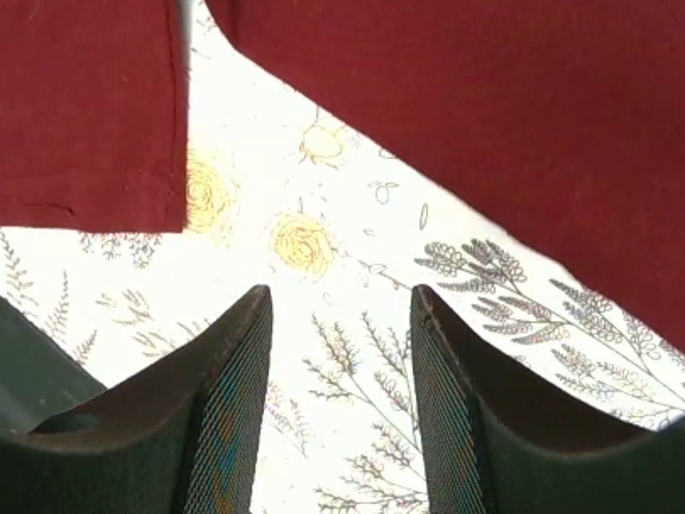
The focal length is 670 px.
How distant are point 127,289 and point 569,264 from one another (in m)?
0.169

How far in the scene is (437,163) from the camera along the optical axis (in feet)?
0.639

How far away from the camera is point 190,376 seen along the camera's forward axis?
9.3cm

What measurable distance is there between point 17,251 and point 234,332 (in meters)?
0.213

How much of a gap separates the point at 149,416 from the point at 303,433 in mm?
179

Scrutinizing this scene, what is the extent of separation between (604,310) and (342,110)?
0.316ft

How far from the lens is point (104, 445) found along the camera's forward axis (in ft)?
0.194

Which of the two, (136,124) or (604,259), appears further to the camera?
(136,124)

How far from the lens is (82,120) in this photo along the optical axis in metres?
0.245

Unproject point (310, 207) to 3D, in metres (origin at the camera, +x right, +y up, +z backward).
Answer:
(-0.011, 0.017, -0.218)

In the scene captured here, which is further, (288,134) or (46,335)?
(46,335)

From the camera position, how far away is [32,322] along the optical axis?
0.297 m

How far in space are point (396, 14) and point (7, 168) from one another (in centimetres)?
17.7

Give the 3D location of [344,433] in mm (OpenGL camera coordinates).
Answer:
(1, -63, -242)

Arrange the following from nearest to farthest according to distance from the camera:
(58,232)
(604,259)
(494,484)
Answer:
(494,484) < (604,259) < (58,232)

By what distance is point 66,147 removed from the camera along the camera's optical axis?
25.3 centimetres

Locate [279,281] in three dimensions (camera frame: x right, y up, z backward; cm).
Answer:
(-2.2, -0.8, -23.3)

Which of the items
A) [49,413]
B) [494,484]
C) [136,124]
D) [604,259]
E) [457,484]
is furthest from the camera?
[49,413]

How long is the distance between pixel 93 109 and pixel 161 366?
17.2cm

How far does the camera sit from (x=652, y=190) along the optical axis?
0.565 feet

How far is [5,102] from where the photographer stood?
0.258m

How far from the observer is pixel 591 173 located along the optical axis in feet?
0.582
